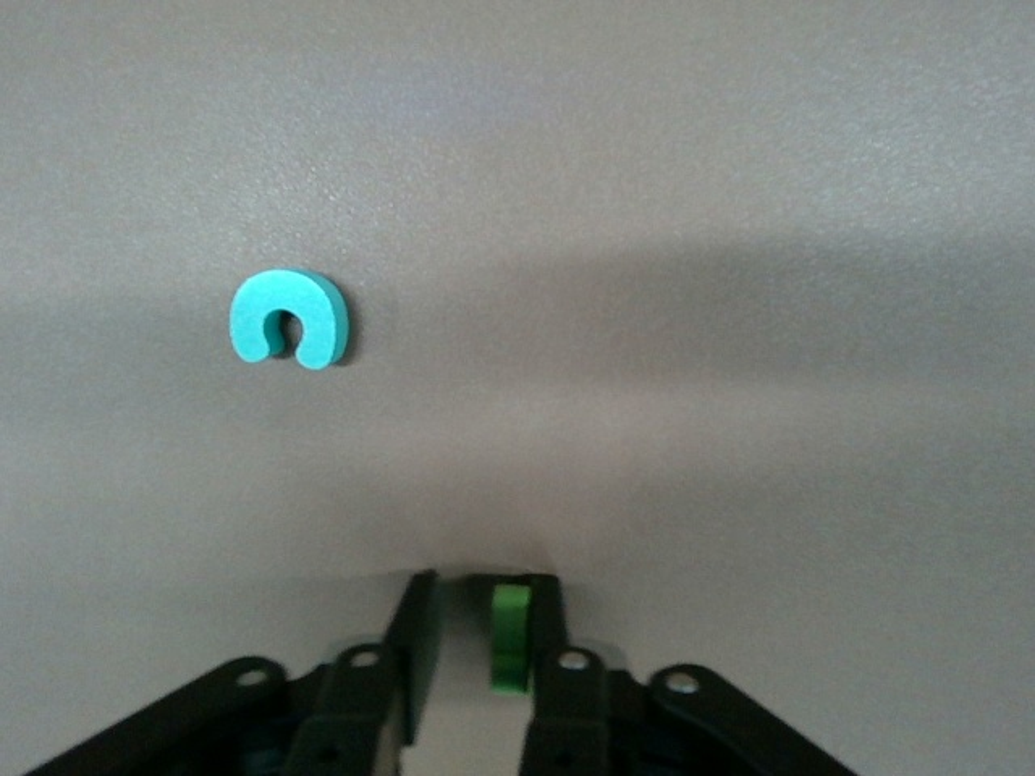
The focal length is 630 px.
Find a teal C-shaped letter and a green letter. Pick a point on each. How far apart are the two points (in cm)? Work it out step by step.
Teal C-shaped letter: at (288, 319), depth ≈ 14.4 cm
Green letter: at (511, 634), depth ≈ 14.0 cm
Difference in the image plane ≈ 8.8 cm
Depth difference = 14.4 − 14.0 = 0.4 cm
Distance = √(difference in the image plane² + depth difference²) = √(8.8² + 0.4²) = 8.8 cm
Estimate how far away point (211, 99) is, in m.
0.136
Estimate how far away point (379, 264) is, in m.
0.142
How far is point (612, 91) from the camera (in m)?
0.131
